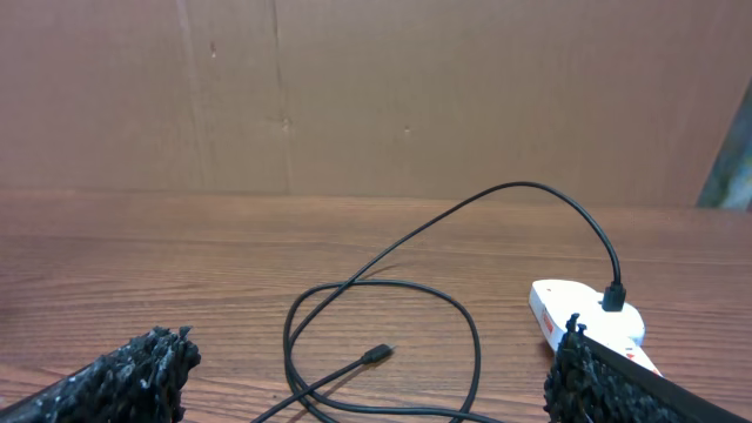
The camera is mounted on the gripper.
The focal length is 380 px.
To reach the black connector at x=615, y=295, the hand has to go right.
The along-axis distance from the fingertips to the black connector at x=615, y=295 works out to 165 mm.
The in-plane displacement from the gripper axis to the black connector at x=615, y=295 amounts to 184 mm right and 108 mm down.
